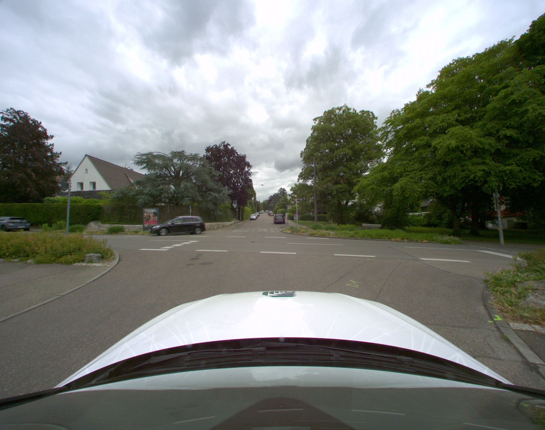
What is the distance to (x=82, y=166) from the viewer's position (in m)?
32.3

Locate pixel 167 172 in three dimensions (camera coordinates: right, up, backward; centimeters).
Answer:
(-1346, 506, -2511)

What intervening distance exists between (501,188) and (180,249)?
21363mm

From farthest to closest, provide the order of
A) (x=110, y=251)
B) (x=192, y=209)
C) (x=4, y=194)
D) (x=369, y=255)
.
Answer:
(x=4, y=194)
(x=192, y=209)
(x=110, y=251)
(x=369, y=255)

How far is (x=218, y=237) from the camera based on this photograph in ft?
48.0

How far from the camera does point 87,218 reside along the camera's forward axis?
21.8m

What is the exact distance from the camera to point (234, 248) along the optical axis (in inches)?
369

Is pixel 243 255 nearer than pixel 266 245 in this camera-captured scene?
Yes

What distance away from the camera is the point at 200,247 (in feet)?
32.3

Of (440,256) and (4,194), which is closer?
(440,256)

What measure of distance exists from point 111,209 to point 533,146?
36043 millimetres

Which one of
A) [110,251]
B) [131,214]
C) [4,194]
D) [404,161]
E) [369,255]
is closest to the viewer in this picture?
[369,255]

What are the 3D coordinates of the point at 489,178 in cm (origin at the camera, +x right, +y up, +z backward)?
(1305, 213, -1250)

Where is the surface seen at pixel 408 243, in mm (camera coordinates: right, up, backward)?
(7981, -1746, -12293)

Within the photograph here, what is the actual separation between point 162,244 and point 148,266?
5184mm

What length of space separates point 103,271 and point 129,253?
9.39 feet

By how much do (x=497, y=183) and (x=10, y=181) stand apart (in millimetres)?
63135

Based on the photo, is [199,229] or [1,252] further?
[199,229]

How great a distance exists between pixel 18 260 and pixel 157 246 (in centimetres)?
446

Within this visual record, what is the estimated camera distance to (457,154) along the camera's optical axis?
1292cm

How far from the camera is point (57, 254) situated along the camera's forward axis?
7.39m

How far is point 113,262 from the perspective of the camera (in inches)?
274

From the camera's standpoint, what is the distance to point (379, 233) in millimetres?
13871
